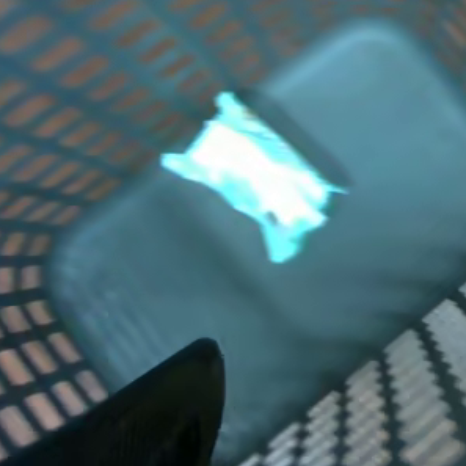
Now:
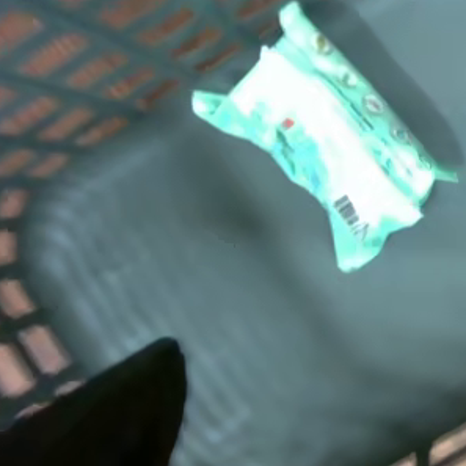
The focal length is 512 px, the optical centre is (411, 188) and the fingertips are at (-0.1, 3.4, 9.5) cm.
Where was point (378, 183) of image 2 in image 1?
[291, 198]
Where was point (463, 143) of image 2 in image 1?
[350, 171]
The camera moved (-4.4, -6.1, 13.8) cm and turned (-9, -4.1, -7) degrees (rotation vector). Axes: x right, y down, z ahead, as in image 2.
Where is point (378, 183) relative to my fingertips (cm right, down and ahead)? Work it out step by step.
In image 1: (291, 198)
Lens distortion: small
With the camera's turn undone = (291, 198) rotated by (9, 4.1, 7) degrees = (333, 105)
Disparity in y = 105 − 183 = -78 px
Pixels from centre = 105 − 188 = -83 px
Depth = (focal length × move down − pixels from centre × move ahead) ÷ disparity = (512 × (-6.1) − (-83) × 13.8) ÷ (-78) = (-3123.2 − (-1145.4)) ÷ (-78) = -1977.8 ÷ (-78) = 25.4 cm
Right of the camera = (x − centre x) × depth ÷ focal length = (378 − 411) × 25.4 ÷ 512 = -1.6 cm
Down from the camera = (y − centre y) × depth ÷ focal length = (183 − 188) × 25.4 ÷ 512 = -0.2 cm
Offset = (right, down, depth) − fingertips = (-1.6, -0.2, 25.4) − (-0.1, 3.4, 9.5) = (-1.5, -3.6, 15.9) cm
Is that point where the fingertips would close? no
